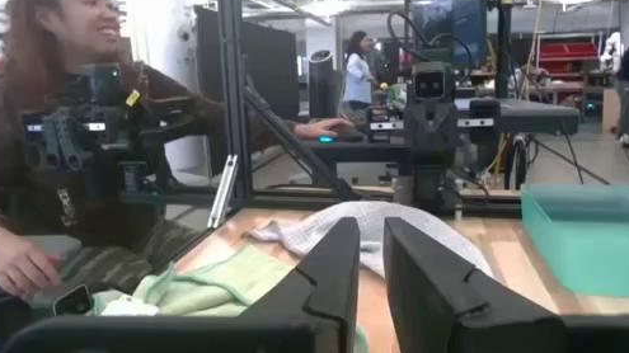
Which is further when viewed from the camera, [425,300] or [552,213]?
[552,213]

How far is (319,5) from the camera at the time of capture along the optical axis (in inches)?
178.24

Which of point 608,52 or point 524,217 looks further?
point 608,52

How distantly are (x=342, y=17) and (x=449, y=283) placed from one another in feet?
16.05

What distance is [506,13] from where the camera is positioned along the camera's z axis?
1349 mm

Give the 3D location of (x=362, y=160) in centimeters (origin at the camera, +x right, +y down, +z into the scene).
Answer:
(13.5, -4.5, 114.3)

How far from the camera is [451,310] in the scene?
0.06 m

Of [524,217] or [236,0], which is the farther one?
[236,0]

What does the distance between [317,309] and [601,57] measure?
5.79 m

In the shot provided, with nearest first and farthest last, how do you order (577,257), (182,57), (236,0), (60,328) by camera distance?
1. (60,328)
2. (577,257)
3. (236,0)
4. (182,57)

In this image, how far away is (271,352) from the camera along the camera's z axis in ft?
0.12

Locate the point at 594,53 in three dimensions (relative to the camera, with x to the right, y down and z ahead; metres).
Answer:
(3.266, -1.430, 4.585)

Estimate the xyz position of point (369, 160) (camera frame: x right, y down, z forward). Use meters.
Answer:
(0.153, -0.045, 1.139)

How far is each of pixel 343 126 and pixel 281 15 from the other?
3.77m

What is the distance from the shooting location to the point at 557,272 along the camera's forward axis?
0.51 meters

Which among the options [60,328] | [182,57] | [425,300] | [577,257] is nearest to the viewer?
[60,328]

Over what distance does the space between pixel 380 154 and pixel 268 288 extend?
66.9 centimetres

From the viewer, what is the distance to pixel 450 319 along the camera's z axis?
0.06 m

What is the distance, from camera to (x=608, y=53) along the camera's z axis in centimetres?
453.5

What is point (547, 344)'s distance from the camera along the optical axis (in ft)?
0.13

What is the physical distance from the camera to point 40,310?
414mm

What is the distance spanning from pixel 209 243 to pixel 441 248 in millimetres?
627

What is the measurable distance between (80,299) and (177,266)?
0.16m
